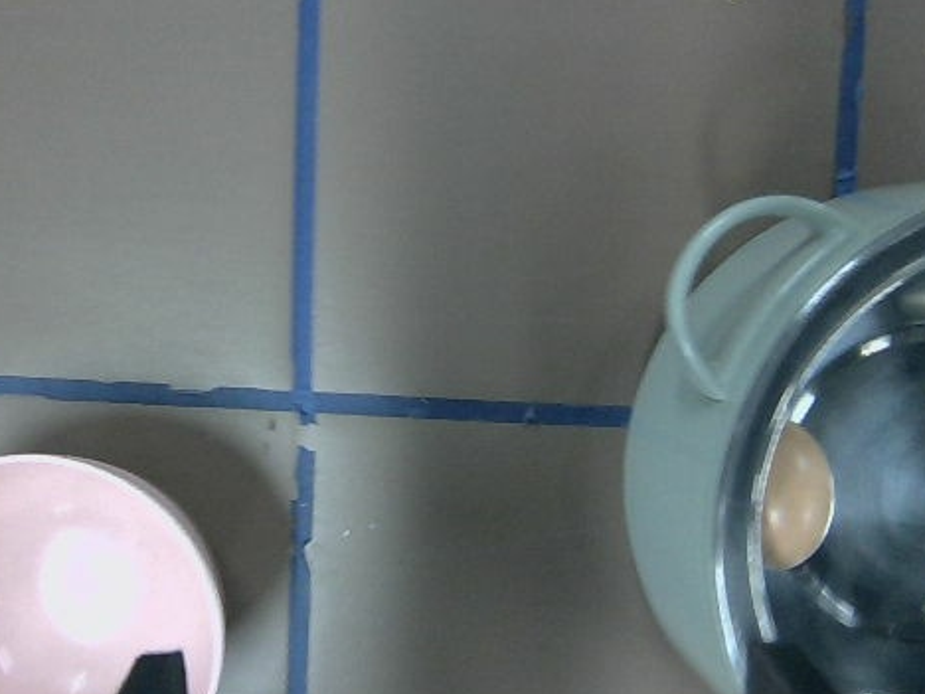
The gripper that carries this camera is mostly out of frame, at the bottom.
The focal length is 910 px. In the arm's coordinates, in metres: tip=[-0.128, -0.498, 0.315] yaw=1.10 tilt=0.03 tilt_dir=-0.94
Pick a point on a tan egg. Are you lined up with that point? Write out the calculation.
Tan egg: at (799, 509)
Where the gripper would land: (422, 371)
Offset right in the picture ≈ 0.156 m
Offset up in the picture ≈ -0.044 m
Picture right, in the arm's axes = (cos(yaw), sin(yaw)) = (cos(1.10), sin(1.10)) = (0.454, 0.891)
Picture up, in the arm's axes = (-sin(yaw), cos(yaw)) = (-0.891, 0.454)
Move = offset right × picture right + offset up × picture up = 0.156 × (0.454, 0.891) + (-0.044) × (-0.891, 0.454) = (0.110, 0.119) m
Target = tip + move = (-0.128, -0.498) + (0.110, 0.119) = (-0.018, -0.379) m
Distance to move = √(0.110² + 0.119²) = 0.162 m
Lined up (within 0.02 m)? 0.162 ≥ 0.02, so no
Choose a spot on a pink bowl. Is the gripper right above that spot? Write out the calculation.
Pink bowl: at (20, 582)
Where the gripper would land: (422, 371)
Offset right in the picture ≈ -0.202 m
Offset up in the picture ≈ -0.099 m
Picture right, in the arm's axes = (cos(yaw), sin(yaw)) = (cos(1.10), sin(1.10)) = (0.454, 0.891)
Picture up, in the arm's axes = (-sin(yaw), cos(yaw)) = (-0.891, 0.454)
Move = offset right × picture right + offset up × picture up = -0.202 × (0.454, 0.891) + (-0.099) × (-0.891, 0.454) = (-0.003, -0.225) m
Target = tip + move = (-0.128, -0.498) + (-0.003, -0.225) = (-0.131, -0.723) m
Distance to move = √((-0.003)² + (-0.225)²) = 0.225 m
Lined up (within 0.02 m)? 0.225 ≥ 0.02, so no
